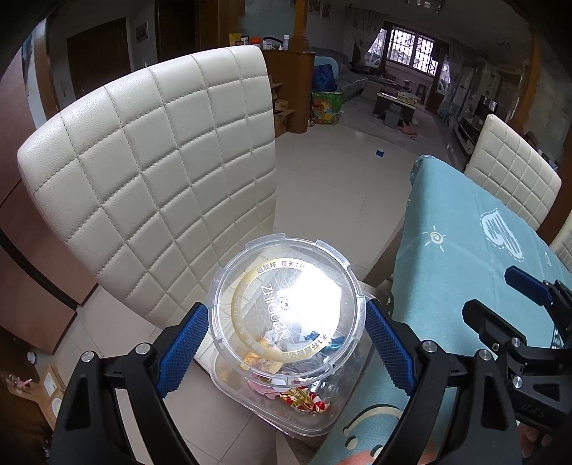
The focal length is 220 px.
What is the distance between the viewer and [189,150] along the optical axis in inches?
10.15

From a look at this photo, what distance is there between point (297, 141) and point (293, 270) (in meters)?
2.019

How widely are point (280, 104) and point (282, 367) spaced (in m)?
2.121

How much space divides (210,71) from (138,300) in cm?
34.1

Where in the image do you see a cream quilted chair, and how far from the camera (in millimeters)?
(150, 186), 230 millimeters

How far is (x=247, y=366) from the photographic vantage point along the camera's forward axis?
93 mm

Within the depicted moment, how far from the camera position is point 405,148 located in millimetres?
2089

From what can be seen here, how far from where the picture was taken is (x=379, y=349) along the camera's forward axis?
0.087 meters

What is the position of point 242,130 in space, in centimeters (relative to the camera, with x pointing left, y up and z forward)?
(6.9, 17.8, 31.2)

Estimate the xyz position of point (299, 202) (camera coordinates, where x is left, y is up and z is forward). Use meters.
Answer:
(-0.081, 0.258, 1.387)

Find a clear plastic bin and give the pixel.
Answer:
[315, 419]

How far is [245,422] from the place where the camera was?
646 millimetres

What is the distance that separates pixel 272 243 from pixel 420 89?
240.16 inches

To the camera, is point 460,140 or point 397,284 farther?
point 460,140

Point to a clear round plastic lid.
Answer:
(286, 311)

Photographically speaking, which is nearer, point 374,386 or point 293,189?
point 374,386

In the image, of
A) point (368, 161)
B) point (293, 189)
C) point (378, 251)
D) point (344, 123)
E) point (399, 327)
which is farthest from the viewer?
point (344, 123)

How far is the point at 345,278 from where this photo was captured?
0.377ft

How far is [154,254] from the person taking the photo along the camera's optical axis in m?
0.271

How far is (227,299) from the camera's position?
108 mm
